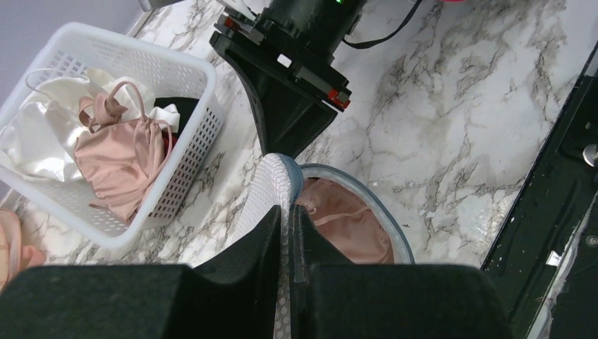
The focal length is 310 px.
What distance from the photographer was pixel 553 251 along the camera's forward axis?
33.4cm

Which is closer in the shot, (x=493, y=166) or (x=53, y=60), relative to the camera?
(x=493, y=166)

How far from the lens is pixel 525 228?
34.7cm

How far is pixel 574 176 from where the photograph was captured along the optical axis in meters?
0.348

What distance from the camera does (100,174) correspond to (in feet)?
1.327

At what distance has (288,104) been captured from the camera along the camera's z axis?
9.28 inches

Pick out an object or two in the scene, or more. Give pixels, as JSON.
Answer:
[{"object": "pink bra", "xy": [348, 229]}]

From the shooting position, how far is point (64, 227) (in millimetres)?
514

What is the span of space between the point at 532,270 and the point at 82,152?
0.567 meters

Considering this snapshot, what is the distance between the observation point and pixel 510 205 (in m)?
0.356

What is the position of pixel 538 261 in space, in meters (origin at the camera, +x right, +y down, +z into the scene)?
(0.262, 0.098, 0.335)

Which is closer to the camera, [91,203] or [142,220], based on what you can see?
[142,220]

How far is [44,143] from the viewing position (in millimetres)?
408

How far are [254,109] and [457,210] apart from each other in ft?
0.910

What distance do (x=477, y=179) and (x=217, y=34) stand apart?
1.098ft

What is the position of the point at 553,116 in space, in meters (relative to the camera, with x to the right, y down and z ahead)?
(0.309, -0.070, 0.372)

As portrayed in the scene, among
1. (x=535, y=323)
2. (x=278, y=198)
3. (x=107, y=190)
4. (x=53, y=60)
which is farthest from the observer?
(x=53, y=60)

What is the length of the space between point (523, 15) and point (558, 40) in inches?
2.22
